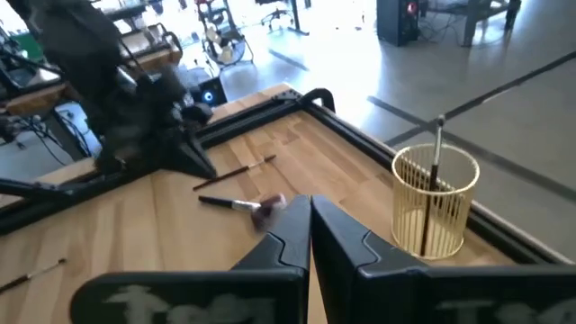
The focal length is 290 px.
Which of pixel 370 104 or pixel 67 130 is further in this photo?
pixel 370 104

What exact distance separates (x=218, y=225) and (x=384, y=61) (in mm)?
2890

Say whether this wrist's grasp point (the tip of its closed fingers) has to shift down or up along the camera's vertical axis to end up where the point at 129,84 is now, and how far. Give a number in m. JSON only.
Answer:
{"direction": "up", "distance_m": 0.105}

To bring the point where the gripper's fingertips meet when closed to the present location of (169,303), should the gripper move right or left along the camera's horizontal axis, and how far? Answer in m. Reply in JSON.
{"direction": "left", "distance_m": 0.024}

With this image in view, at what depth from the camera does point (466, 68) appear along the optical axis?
8.076 ft

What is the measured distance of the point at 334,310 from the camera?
0.078 m

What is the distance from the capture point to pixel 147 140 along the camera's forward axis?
32.9cm

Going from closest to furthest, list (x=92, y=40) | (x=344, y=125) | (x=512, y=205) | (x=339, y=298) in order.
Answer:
1. (x=339, y=298)
2. (x=92, y=40)
3. (x=344, y=125)
4. (x=512, y=205)

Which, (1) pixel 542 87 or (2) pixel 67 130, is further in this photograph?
(1) pixel 542 87

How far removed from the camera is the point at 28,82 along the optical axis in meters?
1.436

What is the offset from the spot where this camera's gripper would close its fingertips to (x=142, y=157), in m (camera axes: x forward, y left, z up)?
(0.225, 0.175, 0.020)

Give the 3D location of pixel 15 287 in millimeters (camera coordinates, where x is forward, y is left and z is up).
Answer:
(412, 383, -182)

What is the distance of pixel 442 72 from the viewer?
2490 millimetres

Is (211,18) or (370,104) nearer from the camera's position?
(370,104)

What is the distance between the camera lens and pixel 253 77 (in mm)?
3273

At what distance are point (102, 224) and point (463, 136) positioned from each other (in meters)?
1.922

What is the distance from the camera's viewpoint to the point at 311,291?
1.060 feet

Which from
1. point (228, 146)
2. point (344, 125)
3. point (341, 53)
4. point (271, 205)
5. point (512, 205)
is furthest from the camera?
point (341, 53)

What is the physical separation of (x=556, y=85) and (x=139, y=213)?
8.746 ft

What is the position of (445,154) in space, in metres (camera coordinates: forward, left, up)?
(0.307, -0.167, 0.005)

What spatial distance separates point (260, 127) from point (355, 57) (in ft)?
9.300

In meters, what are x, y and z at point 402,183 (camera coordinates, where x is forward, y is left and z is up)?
(0.293, -0.116, -0.024)

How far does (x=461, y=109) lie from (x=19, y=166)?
11.720 ft

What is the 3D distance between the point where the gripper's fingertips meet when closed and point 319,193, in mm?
336

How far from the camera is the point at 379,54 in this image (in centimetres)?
306.3

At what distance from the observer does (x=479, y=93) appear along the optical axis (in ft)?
7.006

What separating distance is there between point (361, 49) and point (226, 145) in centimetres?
308.6
